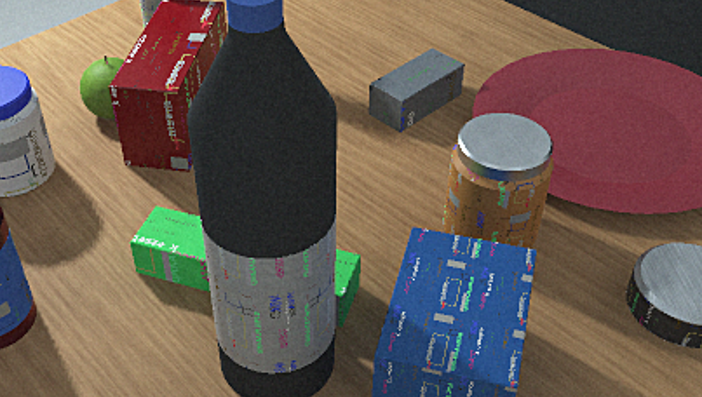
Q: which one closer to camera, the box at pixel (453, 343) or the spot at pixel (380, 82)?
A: the box at pixel (453, 343)
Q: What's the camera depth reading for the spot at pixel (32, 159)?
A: about 30.2 in
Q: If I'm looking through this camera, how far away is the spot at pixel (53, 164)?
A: about 31.6 in
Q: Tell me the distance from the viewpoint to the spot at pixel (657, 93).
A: about 35.7 in
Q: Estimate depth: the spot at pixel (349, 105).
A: about 35.4 in
